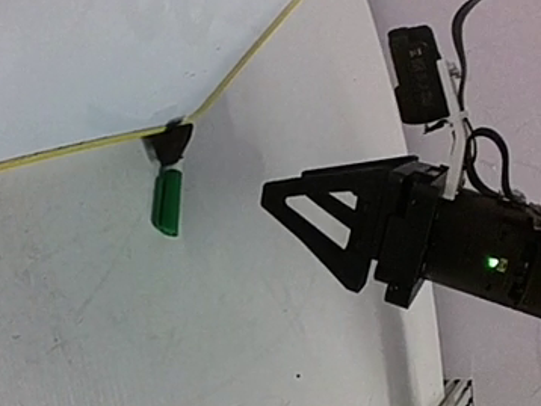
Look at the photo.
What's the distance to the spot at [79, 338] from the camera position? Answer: approx. 250 mm
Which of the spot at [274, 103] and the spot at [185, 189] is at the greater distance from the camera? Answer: the spot at [274, 103]
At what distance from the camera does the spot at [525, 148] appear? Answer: approx. 641 mm
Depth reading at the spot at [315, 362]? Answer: approx. 423 mm
